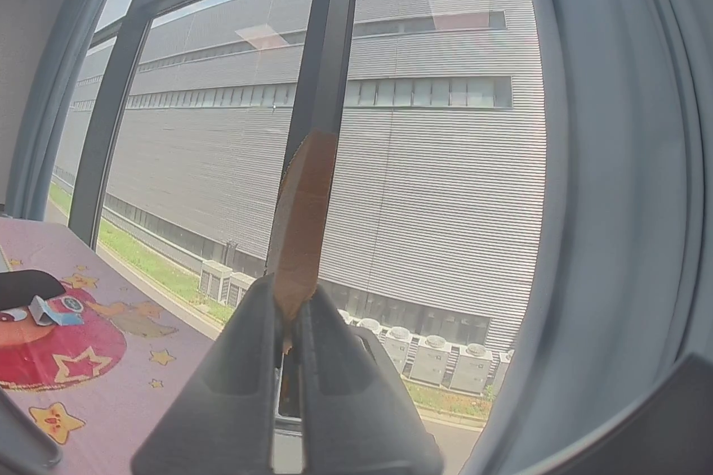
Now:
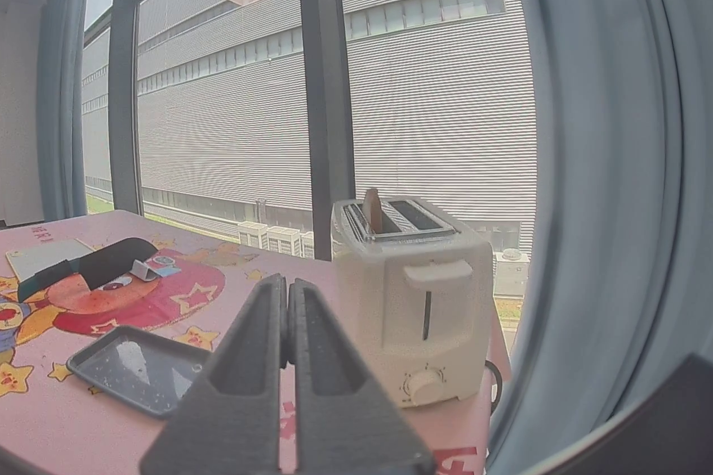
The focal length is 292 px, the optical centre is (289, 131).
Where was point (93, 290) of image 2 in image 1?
out of view
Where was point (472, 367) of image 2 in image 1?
out of view
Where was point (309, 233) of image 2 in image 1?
hidden
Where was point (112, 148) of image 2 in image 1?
[84, 156]
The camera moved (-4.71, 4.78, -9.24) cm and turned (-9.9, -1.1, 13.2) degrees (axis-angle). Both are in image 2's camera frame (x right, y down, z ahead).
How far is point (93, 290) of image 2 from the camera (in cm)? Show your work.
In image 1: out of view, so can't triangulate
Depth by eye: about 41.8 cm
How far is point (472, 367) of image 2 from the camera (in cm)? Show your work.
In image 1: out of view, so can't triangulate
Depth by eye: about 18.4 cm
